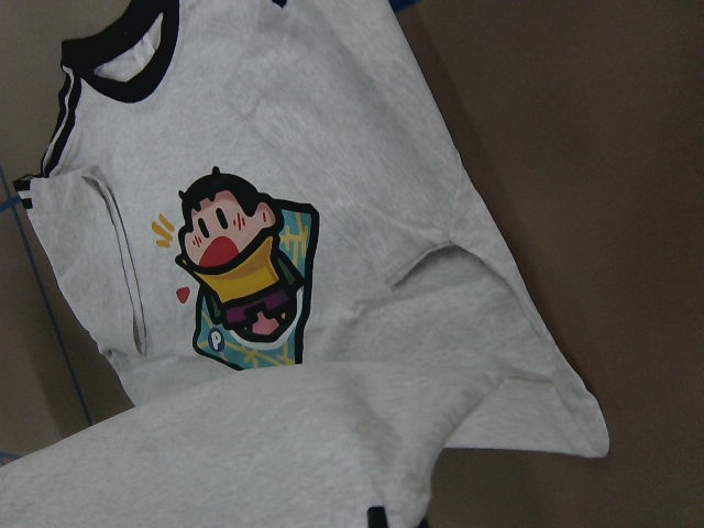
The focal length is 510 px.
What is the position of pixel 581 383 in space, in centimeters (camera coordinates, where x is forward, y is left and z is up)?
(32.0, -14.3, -7.6)

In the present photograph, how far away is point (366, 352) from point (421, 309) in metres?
0.07

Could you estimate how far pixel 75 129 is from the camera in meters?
0.54

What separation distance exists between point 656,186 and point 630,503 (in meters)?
0.20

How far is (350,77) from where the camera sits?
34.7 cm

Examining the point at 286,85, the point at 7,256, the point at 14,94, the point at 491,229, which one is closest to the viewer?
the point at 491,229

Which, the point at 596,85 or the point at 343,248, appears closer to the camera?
the point at 596,85

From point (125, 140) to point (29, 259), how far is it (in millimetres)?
292

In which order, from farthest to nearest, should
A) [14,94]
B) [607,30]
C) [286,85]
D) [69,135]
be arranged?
[14,94], [69,135], [286,85], [607,30]

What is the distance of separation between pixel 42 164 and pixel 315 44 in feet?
1.34

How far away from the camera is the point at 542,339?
12.78 inches

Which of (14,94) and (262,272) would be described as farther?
(14,94)

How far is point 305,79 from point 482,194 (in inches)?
6.04

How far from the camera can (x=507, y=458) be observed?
1.187 feet

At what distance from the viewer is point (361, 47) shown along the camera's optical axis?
32.9 cm

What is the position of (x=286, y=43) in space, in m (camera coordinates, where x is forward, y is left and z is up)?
(0.369, 0.048, 0.159)

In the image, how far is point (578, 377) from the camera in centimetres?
32.0

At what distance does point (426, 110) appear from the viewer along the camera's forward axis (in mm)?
320

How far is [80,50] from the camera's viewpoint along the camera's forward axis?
19.39 inches

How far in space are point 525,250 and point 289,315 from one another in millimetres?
209

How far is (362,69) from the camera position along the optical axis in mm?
334

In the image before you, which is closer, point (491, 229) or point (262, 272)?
point (491, 229)

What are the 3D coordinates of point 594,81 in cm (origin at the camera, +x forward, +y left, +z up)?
(27.6, -13.1, 9.8)
